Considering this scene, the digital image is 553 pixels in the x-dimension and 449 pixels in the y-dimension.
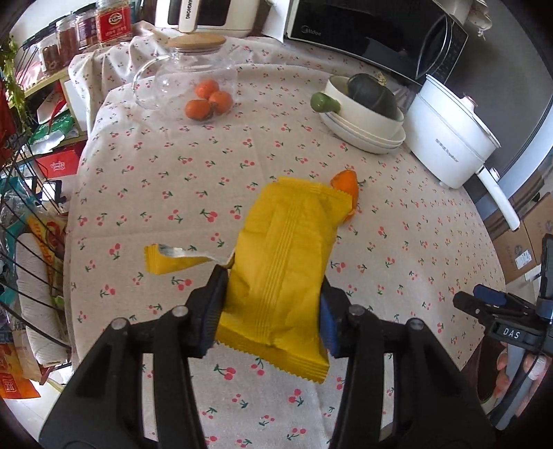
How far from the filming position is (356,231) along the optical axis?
0.763ft

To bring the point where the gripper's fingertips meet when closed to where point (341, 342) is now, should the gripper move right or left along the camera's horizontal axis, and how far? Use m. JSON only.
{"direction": "right", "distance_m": 0.027}

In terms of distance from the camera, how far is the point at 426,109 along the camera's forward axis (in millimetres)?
290

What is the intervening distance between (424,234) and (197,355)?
31.5 centimetres

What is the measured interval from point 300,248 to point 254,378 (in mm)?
124

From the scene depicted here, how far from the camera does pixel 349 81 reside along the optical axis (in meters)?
0.287

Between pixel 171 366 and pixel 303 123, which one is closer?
pixel 171 366

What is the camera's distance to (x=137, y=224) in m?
0.186

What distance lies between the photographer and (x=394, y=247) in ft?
0.755

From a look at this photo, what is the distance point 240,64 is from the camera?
33.7 centimetres

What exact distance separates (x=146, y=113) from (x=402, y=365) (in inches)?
15.80

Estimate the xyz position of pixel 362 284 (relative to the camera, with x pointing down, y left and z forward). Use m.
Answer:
(0.070, -0.099, 0.199)

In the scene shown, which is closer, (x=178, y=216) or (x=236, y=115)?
(x=178, y=216)

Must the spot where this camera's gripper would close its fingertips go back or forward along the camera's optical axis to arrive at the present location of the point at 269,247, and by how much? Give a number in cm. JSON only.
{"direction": "back", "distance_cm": 2.4}

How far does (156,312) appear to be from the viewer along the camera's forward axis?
0.492ft

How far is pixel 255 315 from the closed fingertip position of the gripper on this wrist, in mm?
40

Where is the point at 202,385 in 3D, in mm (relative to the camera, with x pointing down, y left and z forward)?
(136, 52, 125)

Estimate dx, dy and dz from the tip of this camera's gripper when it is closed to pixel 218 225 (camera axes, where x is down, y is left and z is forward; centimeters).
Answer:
(-2.7, 4.8, 7.4)

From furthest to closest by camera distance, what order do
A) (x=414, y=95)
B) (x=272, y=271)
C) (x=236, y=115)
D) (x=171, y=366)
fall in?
(x=414, y=95), (x=236, y=115), (x=272, y=271), (x=171, y=366)

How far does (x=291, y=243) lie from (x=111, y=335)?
0.093m

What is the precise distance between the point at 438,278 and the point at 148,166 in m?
0.404

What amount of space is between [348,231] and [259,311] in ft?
0.556

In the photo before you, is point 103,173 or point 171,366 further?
point 103,173

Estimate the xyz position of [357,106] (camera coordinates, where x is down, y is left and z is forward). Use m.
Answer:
(-0.159, -0.130, 0.256)

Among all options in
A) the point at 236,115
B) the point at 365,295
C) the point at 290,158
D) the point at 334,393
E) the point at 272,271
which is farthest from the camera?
the point at 236,115

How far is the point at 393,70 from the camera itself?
0.337 meters

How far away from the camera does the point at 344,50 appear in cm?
30.5
